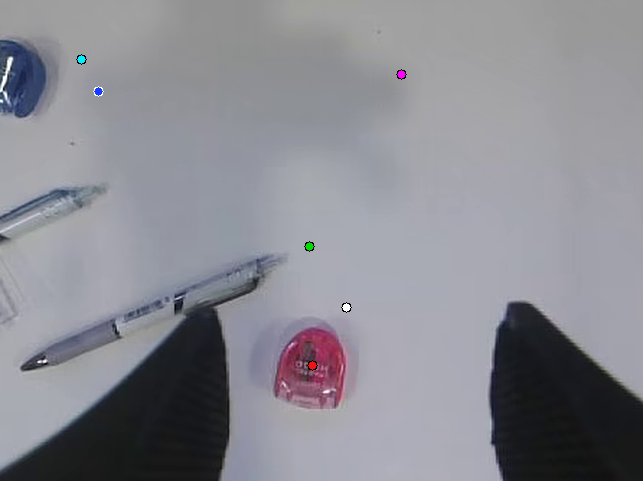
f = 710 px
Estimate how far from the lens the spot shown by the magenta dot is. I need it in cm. 40.9 cm.
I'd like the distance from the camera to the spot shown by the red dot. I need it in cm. 38.6 cm.
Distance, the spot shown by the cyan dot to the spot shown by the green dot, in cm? 17.3 cm.
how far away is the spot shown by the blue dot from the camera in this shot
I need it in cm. 41.6 cm.
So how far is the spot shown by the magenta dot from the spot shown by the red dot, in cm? 17.4 cm.
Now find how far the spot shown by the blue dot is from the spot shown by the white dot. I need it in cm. 19.1 cm.
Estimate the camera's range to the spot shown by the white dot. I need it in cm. 40.4 cm.
